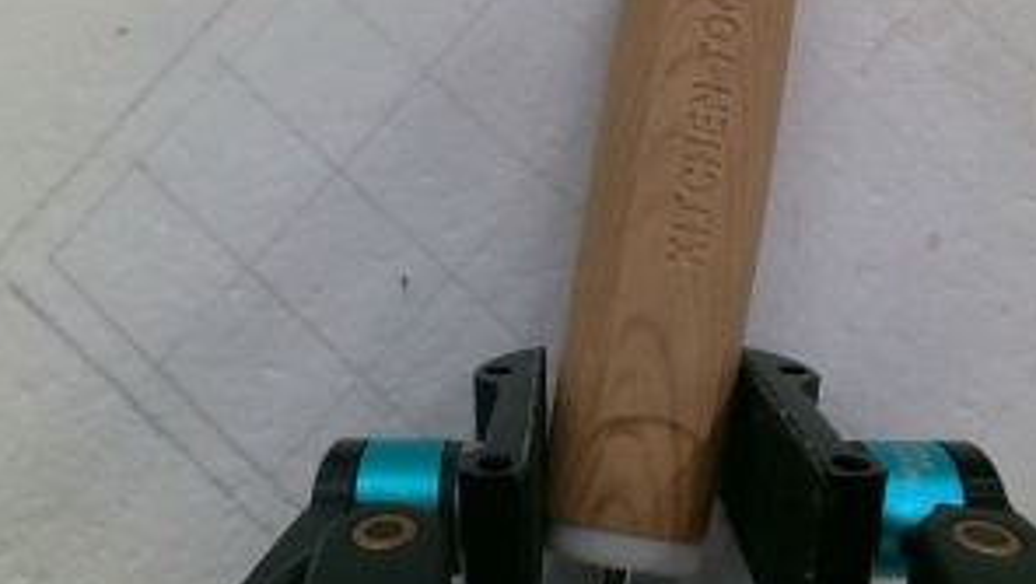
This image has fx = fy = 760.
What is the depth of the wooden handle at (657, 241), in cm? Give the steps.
Actual span ≈ 1.9 cm
Edges: (586, 230), (755, 258)
Span in the image = √((755 - 586)² + (258 - 230)²) = 171 px
Depth = focal length × actual span / span in the image = 760 × 1.9 / 171 = 8.4 cm
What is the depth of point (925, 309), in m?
0.108
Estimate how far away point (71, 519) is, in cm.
11.2
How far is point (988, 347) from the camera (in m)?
0.108
